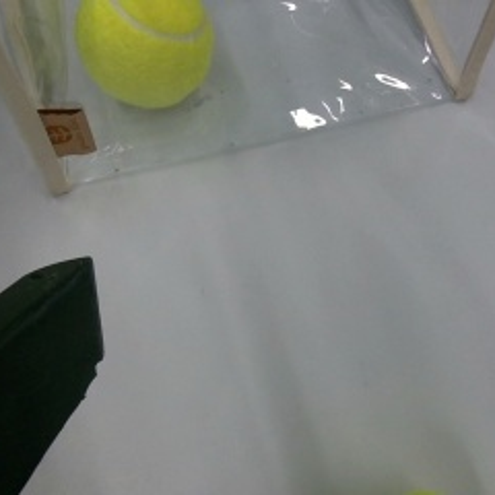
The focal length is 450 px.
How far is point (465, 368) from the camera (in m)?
0.23
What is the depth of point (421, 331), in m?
0.23
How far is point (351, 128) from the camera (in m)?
0.27
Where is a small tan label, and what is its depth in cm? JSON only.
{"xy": [64, 128], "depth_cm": 19.2}
